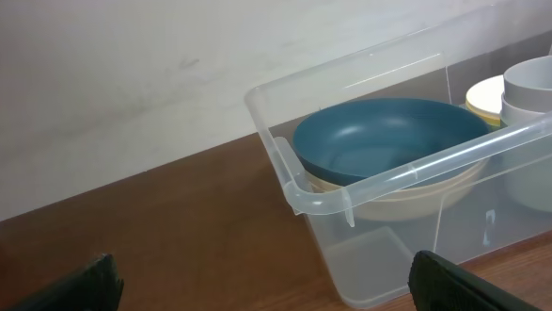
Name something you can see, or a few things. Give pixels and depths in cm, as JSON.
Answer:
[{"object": "blue bowl", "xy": [379, 137], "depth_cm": 41.7}]

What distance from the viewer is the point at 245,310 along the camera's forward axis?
283mm

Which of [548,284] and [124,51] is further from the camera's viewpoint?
[124,51]

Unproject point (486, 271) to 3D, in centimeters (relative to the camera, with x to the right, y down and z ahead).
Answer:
(17.5, 9.7, 25.4)

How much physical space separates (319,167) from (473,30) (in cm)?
32.4

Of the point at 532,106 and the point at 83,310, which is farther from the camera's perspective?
the point at 532,106

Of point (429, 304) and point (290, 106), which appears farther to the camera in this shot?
point (290, 106)

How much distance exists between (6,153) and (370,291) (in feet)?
2.23

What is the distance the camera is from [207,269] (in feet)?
1.12

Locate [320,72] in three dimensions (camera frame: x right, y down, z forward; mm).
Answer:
(60, -113, 418)

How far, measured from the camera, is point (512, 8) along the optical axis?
1.403 feet

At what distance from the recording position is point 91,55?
522 millimetres

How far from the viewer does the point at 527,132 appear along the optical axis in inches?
7.15

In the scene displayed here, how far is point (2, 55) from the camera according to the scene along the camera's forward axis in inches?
19.66

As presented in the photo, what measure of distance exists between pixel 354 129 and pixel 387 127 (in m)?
0.04

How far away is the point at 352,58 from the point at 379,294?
0.969ft

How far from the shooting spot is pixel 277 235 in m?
0.36

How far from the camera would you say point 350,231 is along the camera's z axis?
0.669 ft
